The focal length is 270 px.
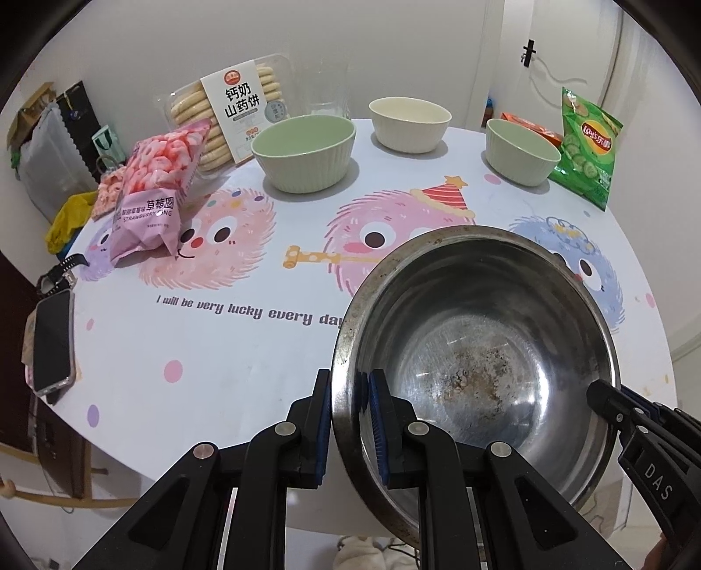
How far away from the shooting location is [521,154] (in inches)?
9.47

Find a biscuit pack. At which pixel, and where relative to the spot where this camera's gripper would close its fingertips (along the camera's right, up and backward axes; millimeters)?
(232,118), offset (-159, 289, -138)

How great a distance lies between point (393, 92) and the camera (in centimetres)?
72.7

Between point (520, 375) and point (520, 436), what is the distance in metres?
0.04

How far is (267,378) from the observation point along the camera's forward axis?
7.13 inches

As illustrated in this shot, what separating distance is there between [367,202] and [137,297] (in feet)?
0.87

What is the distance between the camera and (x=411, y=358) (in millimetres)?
161

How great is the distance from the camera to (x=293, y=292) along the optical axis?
8.44 inches

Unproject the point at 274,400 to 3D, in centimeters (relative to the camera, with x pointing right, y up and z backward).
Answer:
(-5.3, -6.3, -17.4)

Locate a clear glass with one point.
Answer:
(327,94)

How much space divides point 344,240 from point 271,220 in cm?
8.2

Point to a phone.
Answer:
[53, 342]

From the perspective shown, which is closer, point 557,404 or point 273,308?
point 557,404

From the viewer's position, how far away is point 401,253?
0.435 feet

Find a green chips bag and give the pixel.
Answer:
[587,148]

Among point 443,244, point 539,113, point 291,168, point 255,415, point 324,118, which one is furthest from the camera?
point 539,113

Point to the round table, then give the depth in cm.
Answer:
(219, 351), 19.1 cm

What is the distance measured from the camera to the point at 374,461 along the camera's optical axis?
98mm

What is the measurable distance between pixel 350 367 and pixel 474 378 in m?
0.10

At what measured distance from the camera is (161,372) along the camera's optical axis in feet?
0.60

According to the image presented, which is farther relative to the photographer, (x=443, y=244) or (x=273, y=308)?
(x=273, y=308)

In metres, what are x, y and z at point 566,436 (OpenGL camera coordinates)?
(0.142, -0.085, -0.121)

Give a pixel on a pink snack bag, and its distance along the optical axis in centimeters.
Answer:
(154, 197), 20.6 centimeters
